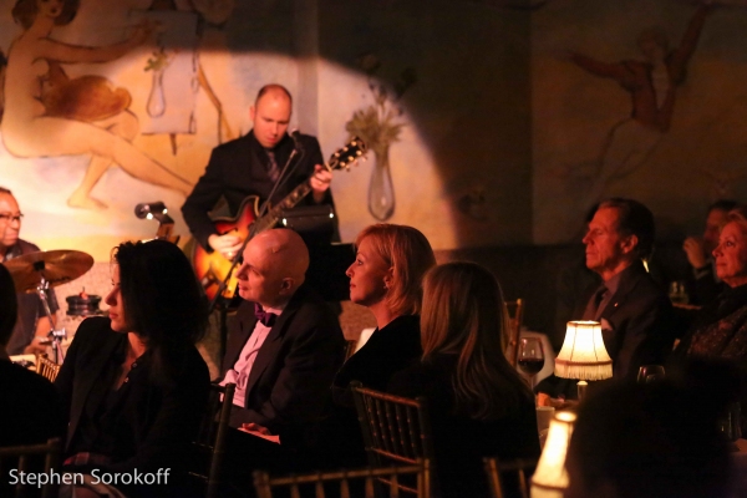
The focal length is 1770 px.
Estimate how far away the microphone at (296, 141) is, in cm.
1216.2
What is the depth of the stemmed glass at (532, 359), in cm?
611.7
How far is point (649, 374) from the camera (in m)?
5.46
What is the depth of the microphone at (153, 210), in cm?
1016.9
